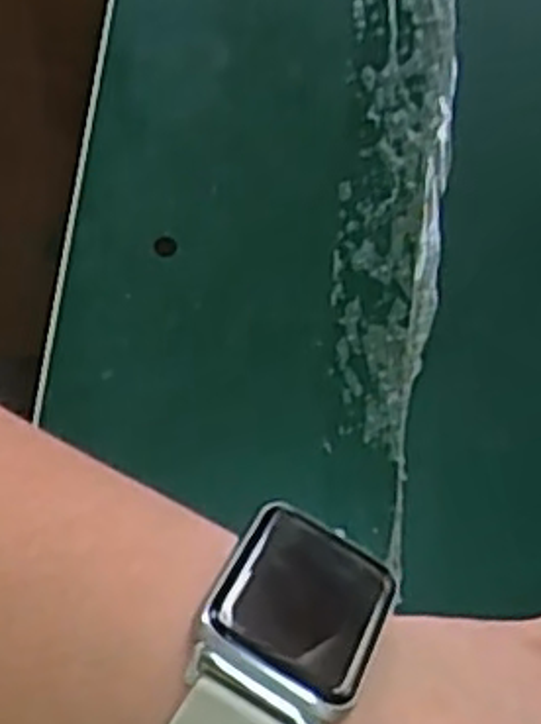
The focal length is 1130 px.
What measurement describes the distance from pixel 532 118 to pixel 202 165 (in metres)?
0.101

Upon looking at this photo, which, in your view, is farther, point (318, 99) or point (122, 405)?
point (318, 99)

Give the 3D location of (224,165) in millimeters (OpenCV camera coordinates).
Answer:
(-13, -56, 330)

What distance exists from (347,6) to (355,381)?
12.3cm

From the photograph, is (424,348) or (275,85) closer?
(424,348)

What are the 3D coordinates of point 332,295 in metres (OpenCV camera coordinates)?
(0.017, -0.018, 0.315)

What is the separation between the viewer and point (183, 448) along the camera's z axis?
0.970 feet

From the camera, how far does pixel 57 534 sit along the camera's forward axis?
205 millimetres

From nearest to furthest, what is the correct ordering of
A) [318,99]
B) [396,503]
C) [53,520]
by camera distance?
[53,520] → [396,503] → [318,99]

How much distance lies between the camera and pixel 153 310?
0.309 metres

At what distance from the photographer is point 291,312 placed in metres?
0.311

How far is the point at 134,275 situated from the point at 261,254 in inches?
1.43

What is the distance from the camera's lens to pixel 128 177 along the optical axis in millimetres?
324

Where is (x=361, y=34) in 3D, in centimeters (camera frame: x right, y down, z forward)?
(2.7, -9.8, 35.3)

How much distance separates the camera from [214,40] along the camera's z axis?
0.348 meters

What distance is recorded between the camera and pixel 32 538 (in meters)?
0.204

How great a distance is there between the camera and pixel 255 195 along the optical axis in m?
0.328

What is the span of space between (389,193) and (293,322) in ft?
0.167

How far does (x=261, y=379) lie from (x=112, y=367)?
0.131 feet

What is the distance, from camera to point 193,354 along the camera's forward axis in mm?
306

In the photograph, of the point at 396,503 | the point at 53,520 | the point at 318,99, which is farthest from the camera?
the point at 318,99

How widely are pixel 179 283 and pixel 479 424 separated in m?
0.090

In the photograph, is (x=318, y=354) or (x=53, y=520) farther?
(x=318, y=354)
